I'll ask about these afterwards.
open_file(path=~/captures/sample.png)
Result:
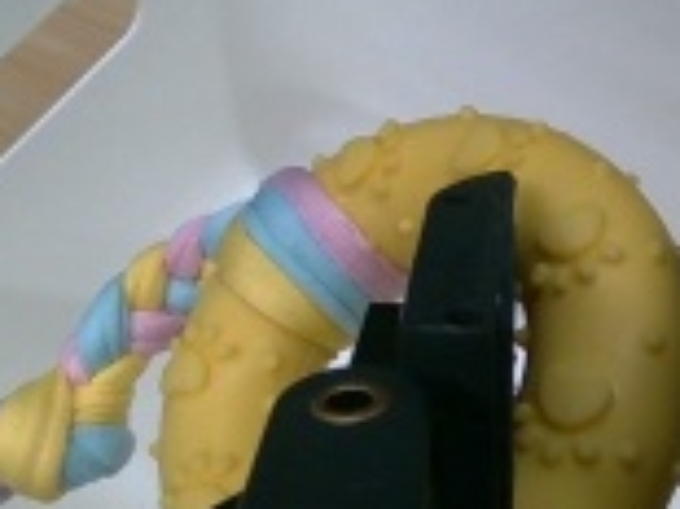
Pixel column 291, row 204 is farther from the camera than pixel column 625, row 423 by 2.4 centimetres.
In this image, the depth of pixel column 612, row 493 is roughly 9.2 centimetres.
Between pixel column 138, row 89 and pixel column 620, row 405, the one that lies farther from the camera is pixel column 138, row 89.
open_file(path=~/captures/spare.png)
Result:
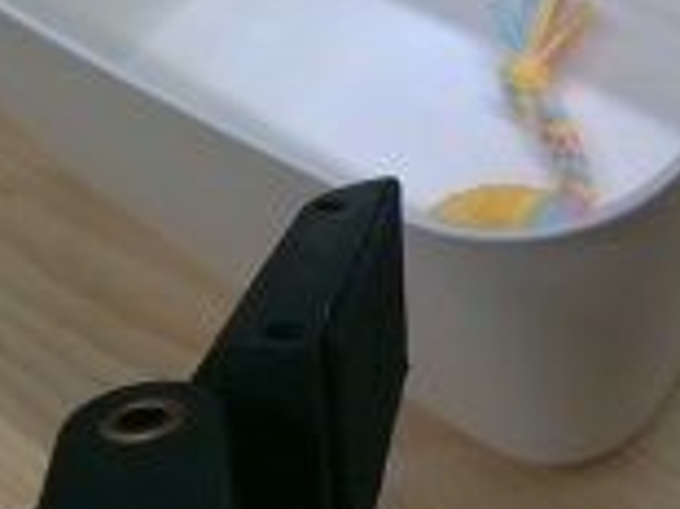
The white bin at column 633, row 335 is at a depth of 18.4 centimetres.
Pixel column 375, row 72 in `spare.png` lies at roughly 35.4 centimetres from the camera.
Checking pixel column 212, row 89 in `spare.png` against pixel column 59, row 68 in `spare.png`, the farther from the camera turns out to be pixel column 212, row 89 in `spare.png`.
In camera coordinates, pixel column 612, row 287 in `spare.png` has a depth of 16.0 centimetres.
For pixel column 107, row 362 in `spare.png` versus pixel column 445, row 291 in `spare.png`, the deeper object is pixel column 107, row 362 in `spare.png`.
